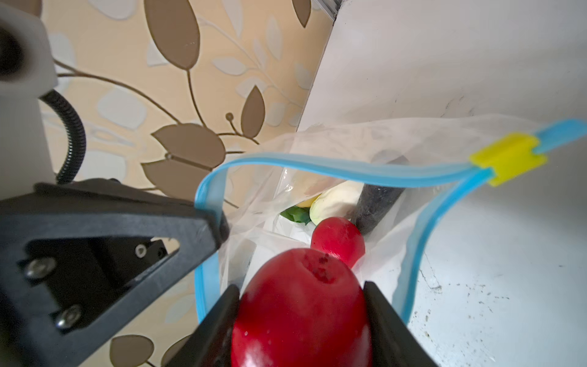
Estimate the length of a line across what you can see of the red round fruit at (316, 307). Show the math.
Physical size ≈ 4.9 cm
Opposite edges: (239, 307), (366, 307)
Size in pixels = 366 − 239 = 127 px
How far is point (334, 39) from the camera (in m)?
0.462
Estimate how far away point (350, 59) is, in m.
0.404
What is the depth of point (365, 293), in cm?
8.6
